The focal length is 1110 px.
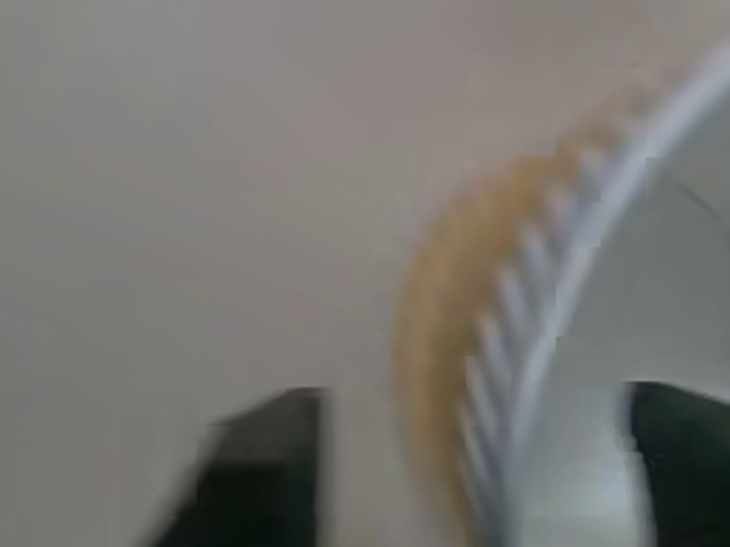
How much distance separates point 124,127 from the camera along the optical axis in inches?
5.77

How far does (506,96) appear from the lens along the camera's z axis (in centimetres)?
15.6

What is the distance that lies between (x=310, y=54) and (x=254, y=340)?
39mm

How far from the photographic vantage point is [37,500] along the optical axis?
0.15 m

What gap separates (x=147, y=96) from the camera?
0.15m

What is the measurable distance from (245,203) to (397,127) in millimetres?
23

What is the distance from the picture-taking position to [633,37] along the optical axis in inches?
6.29

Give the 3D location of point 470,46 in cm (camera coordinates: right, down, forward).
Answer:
(1.5, -3.2, 15.5)

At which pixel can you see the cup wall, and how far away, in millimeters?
(529, 352), 91 millimeters

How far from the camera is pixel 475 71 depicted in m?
0.15

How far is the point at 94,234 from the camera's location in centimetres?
14.6

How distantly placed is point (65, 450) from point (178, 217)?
0.03 m

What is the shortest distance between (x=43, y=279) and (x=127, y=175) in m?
0.02

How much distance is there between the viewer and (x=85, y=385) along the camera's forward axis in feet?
0.48

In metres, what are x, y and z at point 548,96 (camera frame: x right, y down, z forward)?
(0.026, -0.025, 0.158)
